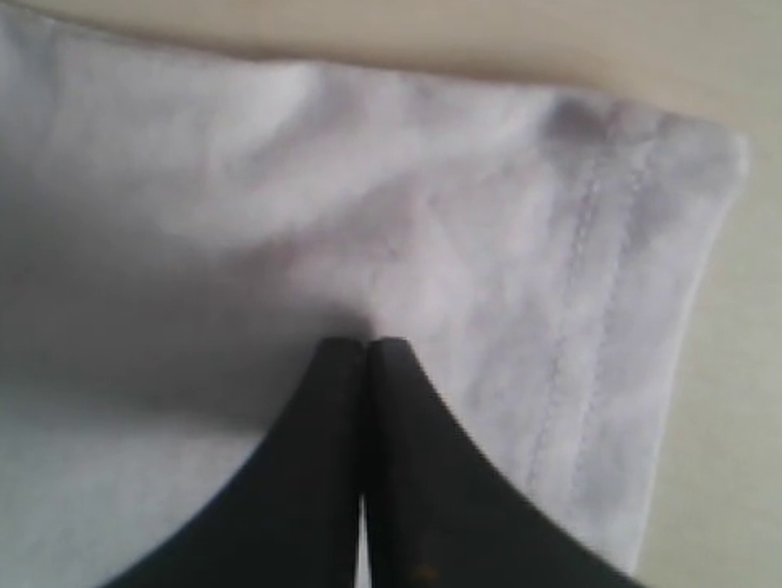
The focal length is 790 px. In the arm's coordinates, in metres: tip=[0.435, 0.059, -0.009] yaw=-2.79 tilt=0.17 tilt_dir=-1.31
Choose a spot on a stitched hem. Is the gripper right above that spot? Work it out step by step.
Stitched hem: pixel (597, 303)
Going straight down, the gripper lands at: (356, 370)
Error right in the image ≈ 0.038 m
Error up in the image ≈ 0.012 m
Image right, in the arm's axes = (cos(yaw), sin(yaw)) = (cos(-2.79), sin(-2.79)) = (-0.939, -0.344)
Image up, in the arm's axes = (-sin(yaw), cos(yaw)) = (0.344, -0.939)
Move = error right × image right + error up × image up = 0.038 × (-0.939, -0.344) + 0.012 × (0.344, -0.939) = (-0.032, -0.024) m
Goal = tip + move = (0.435, 0.059) + (-0.032, -0.024) = (0.403, 0.035) m
Length of the move = √((-0.032)² + (-0.024)²) = 0.040 m
Lined up (within 0.02 m)? 0.040 ≥ 0.02, so no
